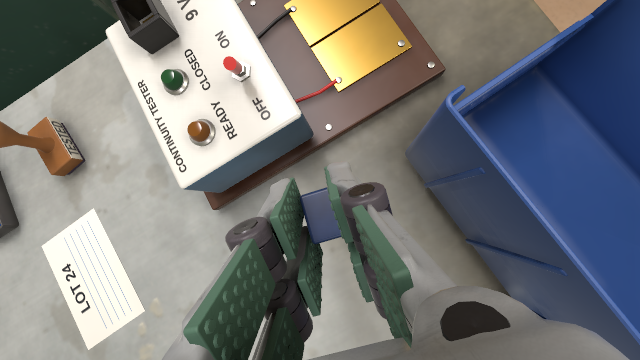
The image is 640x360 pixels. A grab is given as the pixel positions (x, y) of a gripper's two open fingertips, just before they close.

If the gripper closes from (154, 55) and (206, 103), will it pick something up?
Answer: No

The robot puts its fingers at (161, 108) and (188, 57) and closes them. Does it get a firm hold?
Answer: No

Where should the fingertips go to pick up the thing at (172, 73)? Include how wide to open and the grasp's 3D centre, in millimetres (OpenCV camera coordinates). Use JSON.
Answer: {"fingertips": [[158, 73], [195, 91]], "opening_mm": 37, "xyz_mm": [-112, -76, 199]}

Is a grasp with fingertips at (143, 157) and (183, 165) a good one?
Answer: No

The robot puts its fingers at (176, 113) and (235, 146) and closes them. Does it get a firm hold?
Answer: Yes

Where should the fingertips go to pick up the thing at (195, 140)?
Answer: [[183, 122], [223, 143]]

